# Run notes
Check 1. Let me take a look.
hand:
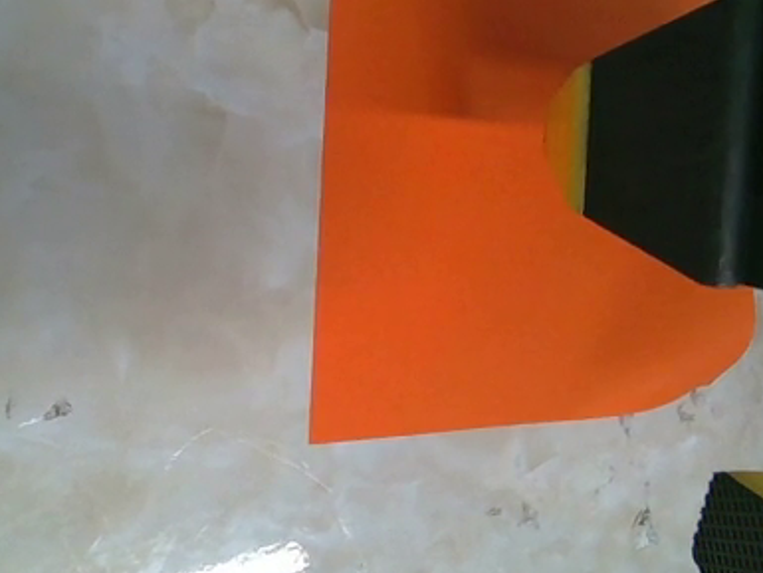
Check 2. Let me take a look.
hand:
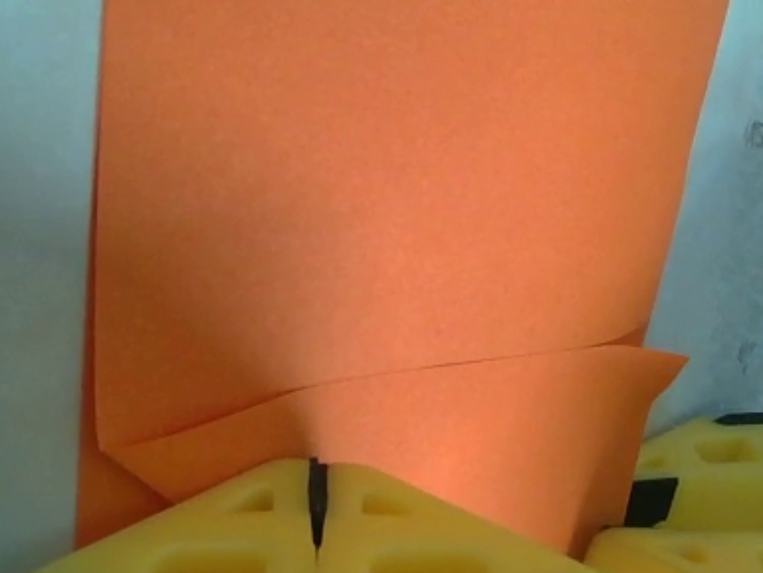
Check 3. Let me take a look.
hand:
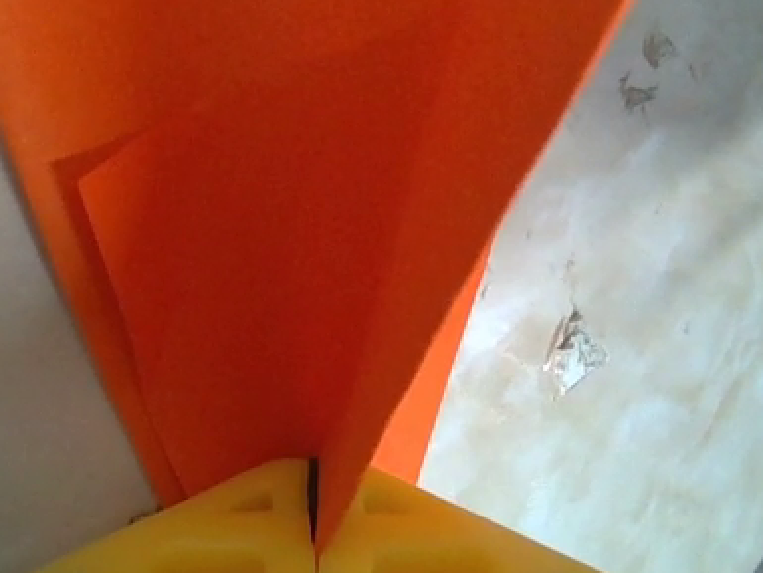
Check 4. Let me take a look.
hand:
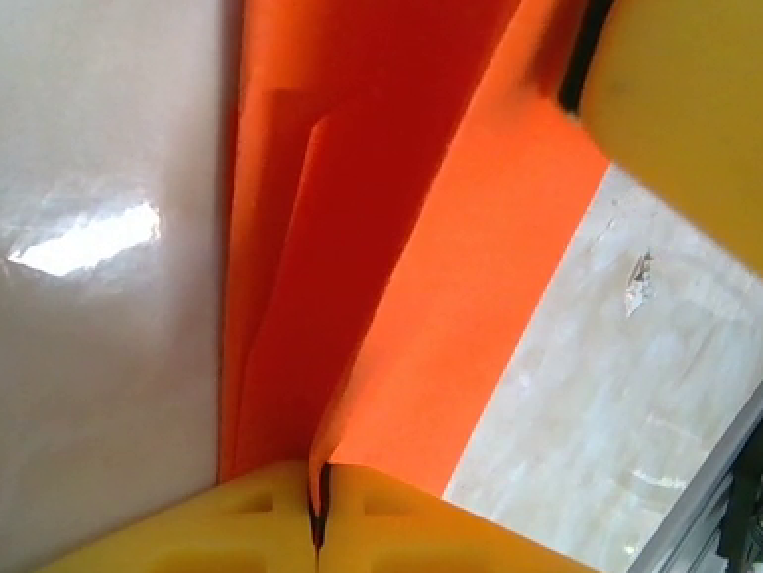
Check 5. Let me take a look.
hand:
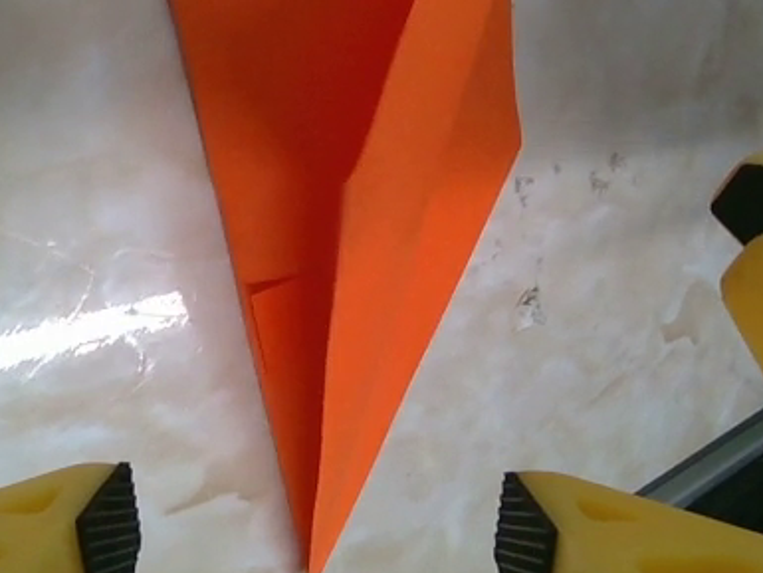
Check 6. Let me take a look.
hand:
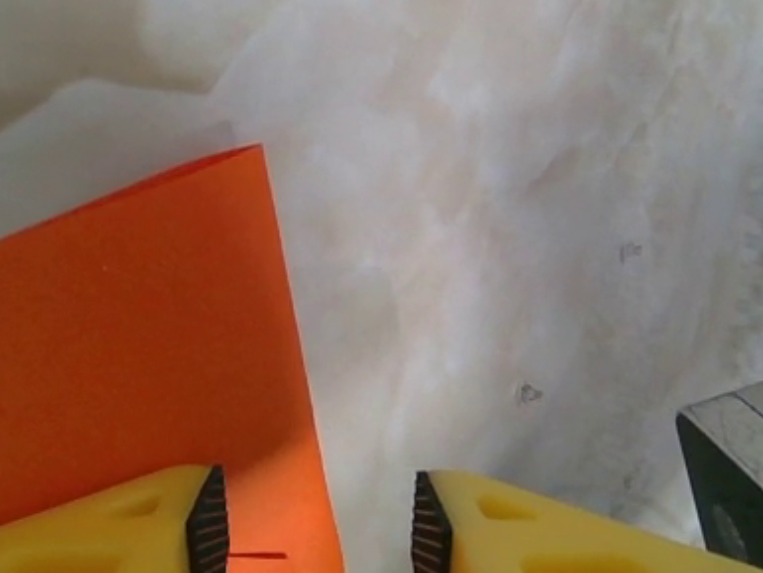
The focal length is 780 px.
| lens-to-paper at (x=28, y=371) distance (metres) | 0.075 |
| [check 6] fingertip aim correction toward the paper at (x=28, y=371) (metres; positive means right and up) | -0.028, +0.026 |
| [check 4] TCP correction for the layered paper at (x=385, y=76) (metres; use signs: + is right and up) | +0.006, +0.051 |
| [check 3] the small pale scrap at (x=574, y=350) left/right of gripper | right |
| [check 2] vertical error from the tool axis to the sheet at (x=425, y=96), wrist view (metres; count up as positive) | +0.045 |
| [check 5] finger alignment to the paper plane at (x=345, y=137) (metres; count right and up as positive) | +0.006, +0.012 |
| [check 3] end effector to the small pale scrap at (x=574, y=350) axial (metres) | 0.041 |
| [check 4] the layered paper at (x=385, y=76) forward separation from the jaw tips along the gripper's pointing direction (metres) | 0.005 |
